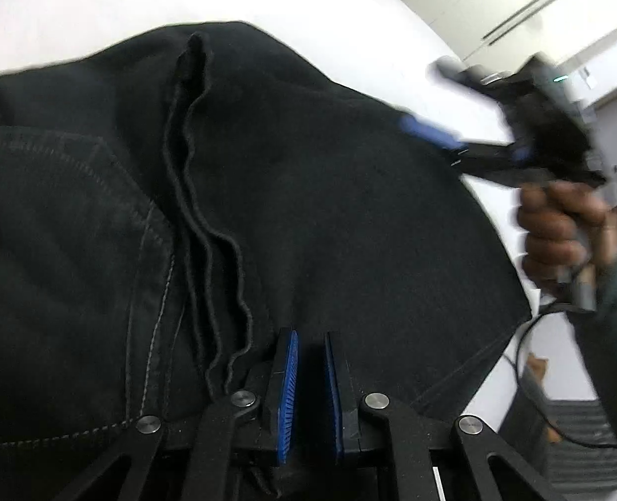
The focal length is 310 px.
Comparing how far pixel (343, 438) and pixel (267, 198) are from the camera, the nearer is pixel (343, 438).
Comparing how far pixel (156, 267) and pixel (508, 39) are from the camera, the nearer is pixel (156, 267).
Comparing how far pixel (178, 308) and pixel (369, 348) are from the camera, the nearer is pixel (178, 308).
From the lens, pixel (182, 257) is about 125mm away.
